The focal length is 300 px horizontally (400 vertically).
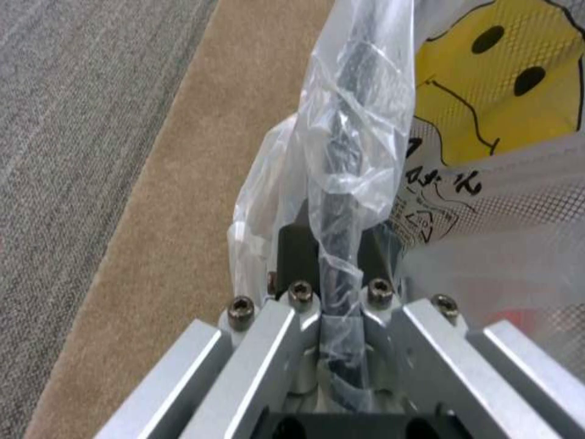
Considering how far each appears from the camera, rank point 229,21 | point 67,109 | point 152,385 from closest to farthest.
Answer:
point 152,385, point 67,109, point 229,21

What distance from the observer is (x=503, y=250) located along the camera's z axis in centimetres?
21.3

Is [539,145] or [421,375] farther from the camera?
[539,145]

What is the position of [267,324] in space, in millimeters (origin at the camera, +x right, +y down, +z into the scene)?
(-7, 21, 83)

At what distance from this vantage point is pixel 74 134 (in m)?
0.431

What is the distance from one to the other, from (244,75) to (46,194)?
1.089 feet

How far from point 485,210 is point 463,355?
179 mm

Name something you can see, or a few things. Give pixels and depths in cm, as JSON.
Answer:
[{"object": "plastic bag", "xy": [488, 141], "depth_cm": 19.2}]

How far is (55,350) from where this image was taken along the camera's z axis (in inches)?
13.15

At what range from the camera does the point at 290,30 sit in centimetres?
61.4

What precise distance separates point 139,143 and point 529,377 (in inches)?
19.40

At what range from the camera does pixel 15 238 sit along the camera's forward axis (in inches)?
14.38

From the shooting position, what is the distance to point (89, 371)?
329 millimetres

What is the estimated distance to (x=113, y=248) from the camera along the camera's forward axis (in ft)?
1.259

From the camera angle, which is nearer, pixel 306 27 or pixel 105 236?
pixel 105 236

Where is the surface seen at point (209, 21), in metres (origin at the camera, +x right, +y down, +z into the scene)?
(-0.160, -0.293, 0.574)

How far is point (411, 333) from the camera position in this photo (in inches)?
3.25

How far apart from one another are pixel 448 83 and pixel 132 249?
1.248 feet
